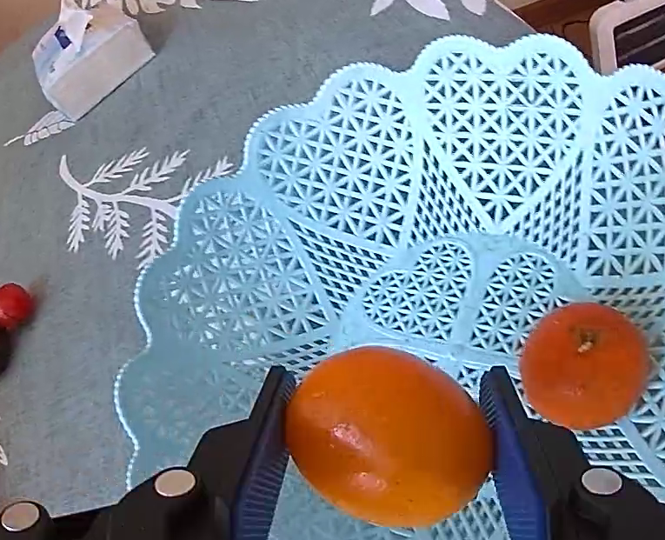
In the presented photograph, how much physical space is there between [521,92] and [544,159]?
0.027 metres

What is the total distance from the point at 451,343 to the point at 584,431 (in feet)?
0.188

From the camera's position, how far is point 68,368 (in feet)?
0.848

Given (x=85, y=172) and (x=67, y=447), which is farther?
(x=85, y=172)

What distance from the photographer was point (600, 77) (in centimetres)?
15.9

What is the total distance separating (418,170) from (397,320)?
0.063 m

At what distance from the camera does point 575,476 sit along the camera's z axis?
3.05 inches

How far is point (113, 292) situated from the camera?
274mm

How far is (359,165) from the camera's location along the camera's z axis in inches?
8.65

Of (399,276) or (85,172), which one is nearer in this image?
(399,276)

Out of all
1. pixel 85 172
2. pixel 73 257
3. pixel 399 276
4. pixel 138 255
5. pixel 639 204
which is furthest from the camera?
pixel 85 172

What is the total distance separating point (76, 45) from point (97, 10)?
53mm

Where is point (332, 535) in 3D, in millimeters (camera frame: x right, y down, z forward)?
(-2, 85, 158)

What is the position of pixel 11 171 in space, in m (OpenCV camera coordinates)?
(-0.278, -0.080, 0.396)

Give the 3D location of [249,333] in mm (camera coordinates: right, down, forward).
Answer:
(-33, 25, 209)

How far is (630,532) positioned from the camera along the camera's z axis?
0.061 meters

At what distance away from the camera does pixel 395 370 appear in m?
0.105

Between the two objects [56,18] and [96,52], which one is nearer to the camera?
[96,52]

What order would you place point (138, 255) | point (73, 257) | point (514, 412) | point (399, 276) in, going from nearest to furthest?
point (514, 412) → point (399, 276) → point (138, 255) → point (73, 257)

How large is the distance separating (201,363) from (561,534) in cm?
15.2

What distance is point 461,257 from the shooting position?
0.667 ft

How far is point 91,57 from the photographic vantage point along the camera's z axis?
1.212 ft
